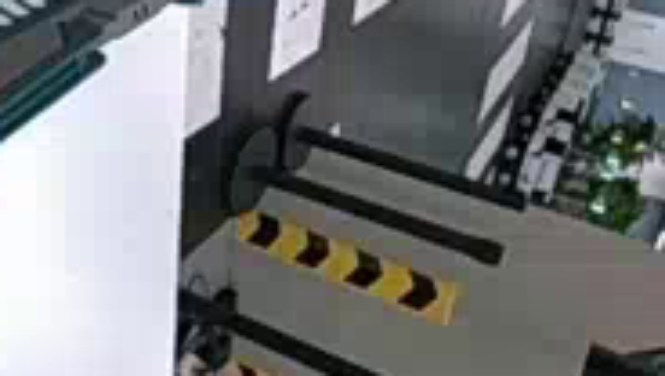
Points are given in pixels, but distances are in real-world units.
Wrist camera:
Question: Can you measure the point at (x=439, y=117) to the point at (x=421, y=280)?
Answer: around 3.10 m

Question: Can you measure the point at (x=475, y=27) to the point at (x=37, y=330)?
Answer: around 5.42 m

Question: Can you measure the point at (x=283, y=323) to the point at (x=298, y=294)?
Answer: around 0.14 m

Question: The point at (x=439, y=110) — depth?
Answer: around 5.47 m

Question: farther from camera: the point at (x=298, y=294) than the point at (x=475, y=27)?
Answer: no

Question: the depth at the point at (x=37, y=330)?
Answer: around 0.56 m

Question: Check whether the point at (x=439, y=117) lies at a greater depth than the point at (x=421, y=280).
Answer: yes

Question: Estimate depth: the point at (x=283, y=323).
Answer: around 2.88 m

